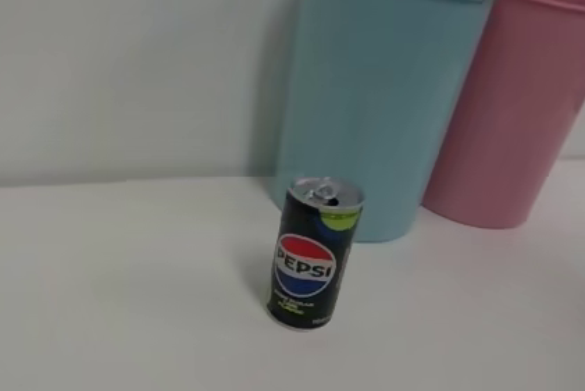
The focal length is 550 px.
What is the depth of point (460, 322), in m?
0.433
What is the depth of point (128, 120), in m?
0.516
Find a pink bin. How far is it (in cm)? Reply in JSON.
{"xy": [532, 66], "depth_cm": 48.8}
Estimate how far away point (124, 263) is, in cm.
43.4
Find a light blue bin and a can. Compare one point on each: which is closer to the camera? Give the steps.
Light blue bin: pixel (375, 75), depth ≈ 42.9 cm
Can: pixel (317, 227), depth ≈ 34.8 cm
Comparison: 34.8 < 42.9
Answer: can
